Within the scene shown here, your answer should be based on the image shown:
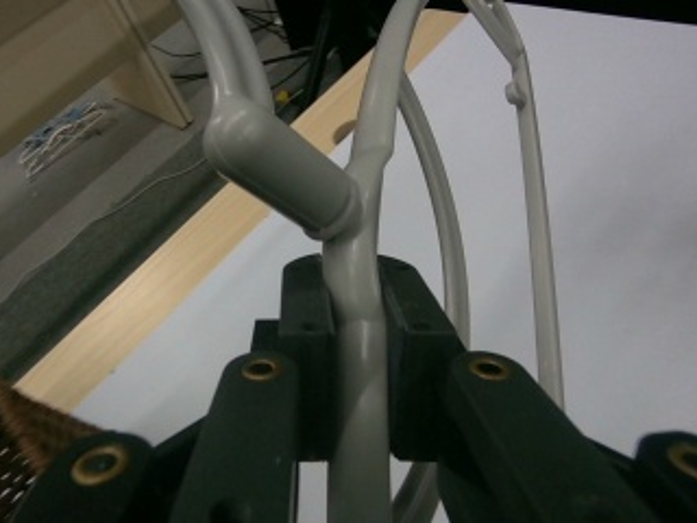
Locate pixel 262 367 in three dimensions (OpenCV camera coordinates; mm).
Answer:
(-14, 17, 74)

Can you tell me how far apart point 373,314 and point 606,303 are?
30.9cm

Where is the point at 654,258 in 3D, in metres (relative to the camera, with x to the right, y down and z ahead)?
(0.218, -0.002, 0.357)

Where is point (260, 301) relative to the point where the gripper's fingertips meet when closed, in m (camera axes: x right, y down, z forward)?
(-0.076, 0.027, 0.289)

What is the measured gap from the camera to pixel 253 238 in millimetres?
446

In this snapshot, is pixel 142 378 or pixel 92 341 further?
pixel 92 341

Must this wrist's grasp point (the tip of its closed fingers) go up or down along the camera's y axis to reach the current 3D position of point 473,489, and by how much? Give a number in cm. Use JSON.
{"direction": "down", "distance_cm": 2.5}

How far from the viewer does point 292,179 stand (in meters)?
0.078

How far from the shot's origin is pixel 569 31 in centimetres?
51.9

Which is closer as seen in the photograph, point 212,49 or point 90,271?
point 212,49

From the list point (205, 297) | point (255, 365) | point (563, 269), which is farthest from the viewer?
point (205, 297)

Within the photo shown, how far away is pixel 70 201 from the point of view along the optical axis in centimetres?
163.9

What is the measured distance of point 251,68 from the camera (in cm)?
7.8

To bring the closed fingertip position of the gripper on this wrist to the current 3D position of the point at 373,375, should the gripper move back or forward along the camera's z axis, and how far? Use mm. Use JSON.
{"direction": "back", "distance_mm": 29}

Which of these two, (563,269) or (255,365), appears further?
(563,269)

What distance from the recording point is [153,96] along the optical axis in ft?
5.509

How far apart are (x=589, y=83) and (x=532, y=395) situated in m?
0.486

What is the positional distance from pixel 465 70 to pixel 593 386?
35.1 centimetres

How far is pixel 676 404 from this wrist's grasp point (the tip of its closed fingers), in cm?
28.2

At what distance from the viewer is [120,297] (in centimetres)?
46.7

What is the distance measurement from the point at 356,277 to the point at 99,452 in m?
0.052

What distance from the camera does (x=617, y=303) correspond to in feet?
1.125

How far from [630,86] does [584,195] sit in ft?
0.459

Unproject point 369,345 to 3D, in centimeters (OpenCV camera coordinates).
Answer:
(0.3, 1.5, 8.6)

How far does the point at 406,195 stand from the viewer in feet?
1.439

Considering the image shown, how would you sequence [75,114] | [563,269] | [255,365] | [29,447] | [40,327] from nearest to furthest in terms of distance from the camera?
[255,365]
[29,447]
[563,269]
[40,327]
[75,114]

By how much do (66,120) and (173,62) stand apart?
1.750 feet
